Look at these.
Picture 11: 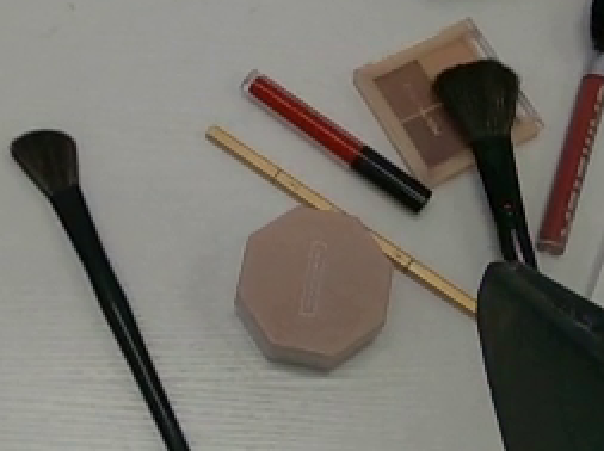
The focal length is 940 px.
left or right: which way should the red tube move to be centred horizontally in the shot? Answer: Left.
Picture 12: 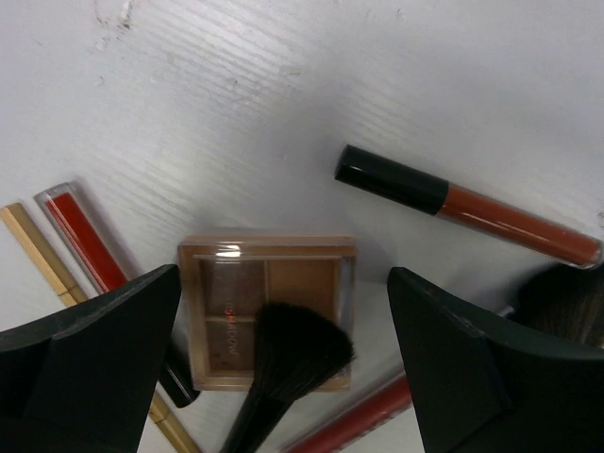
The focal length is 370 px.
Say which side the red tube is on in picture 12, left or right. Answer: Left.
